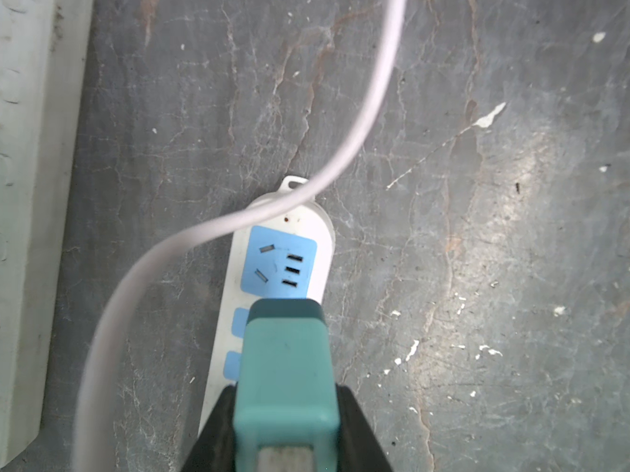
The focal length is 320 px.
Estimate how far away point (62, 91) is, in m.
0.176
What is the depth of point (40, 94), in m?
0.165
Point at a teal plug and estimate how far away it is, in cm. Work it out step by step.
Pixel: (286, 406)
Edges: (236, 397), (337, 399)
Size in the image = √((337 - 236)² + (399 - 397)²) = 101 px
Actual size ≈ 2.4 cm
Depth = focal length · actual size / size in the image = 320 · 2.4 / 101 = 7.6 cm
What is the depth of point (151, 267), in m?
0.202
